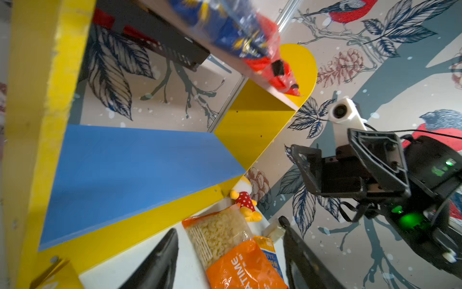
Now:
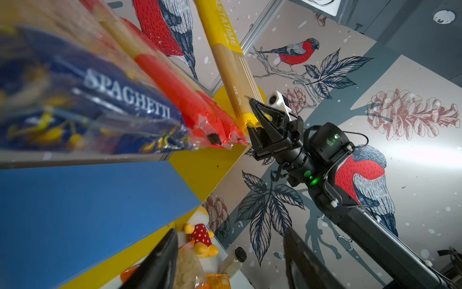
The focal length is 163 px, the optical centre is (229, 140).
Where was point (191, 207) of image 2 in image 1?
[236, 173]
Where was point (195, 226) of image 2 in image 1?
[240, 193]
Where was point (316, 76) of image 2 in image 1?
[378, 32]
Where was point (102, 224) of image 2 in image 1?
[169, 174]
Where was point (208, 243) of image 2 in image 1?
[253, 209]
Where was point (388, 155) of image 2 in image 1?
out of view
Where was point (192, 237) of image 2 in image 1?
[238, 202]
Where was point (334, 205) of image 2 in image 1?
moved
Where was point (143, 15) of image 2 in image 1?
out of view
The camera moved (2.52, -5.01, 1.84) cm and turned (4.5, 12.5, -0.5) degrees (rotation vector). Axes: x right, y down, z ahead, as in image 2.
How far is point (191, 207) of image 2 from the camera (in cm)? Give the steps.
Same point in image 1: (236, 173)
Lens distortion: small, but non-square pixels can throw off triangulation
Depth by eye ≈ 50.2 cm
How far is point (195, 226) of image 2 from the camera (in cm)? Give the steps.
Same point in image 1: (240, 193)
Lens distortion: small, but non-square pixels can throw off triangulation
Depth by eye ≈ 58.1 cm
